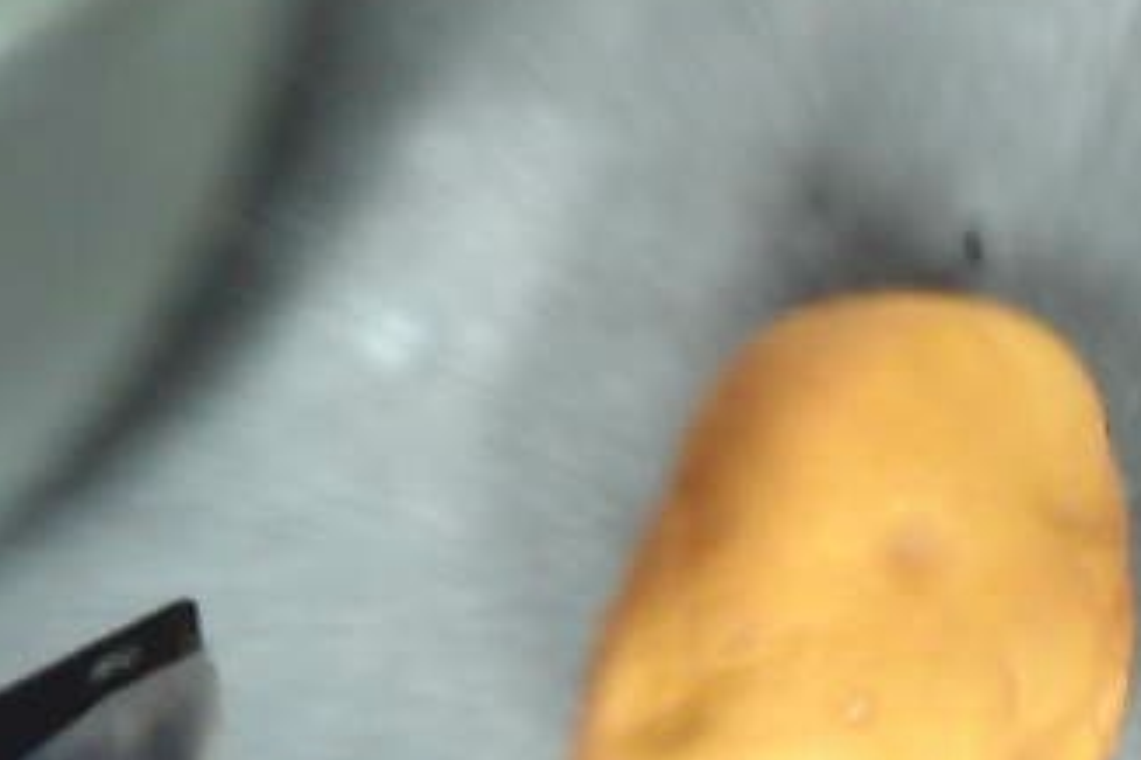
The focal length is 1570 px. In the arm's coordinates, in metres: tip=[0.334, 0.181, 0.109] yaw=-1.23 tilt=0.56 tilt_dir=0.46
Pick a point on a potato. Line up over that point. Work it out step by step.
Potato: pixel (862, 656)
Where the gripper would land: (770, 642)
Error right in the image ≈ 0.010 m
Error up in the image ≈ -0.001 m
Image right, in the arm's axes = (cos(yaw), sin(yaw)) = (cos(-1.23), sin(-1.23)) = (0.334, -0.942)
Image up, in the arm's axes = (-sin(yaw), cos(yaw)) = (0.942, 0.334)
Move = error right · image right + error up · image up = 0.010 · (0.334, -0.942) + (-0.001) · (0.942, 0.334) = (0.002, -0.010) m
Goal = tip + move = (0.334, 0.181) + (0.002, -0.010) = (0.336, 0.171) m
Length of the move = √(0.002² + (-0.010)²) = 0.010 m
Already lined up (within 0.02 m)? 0.010 < 0.02, so yes
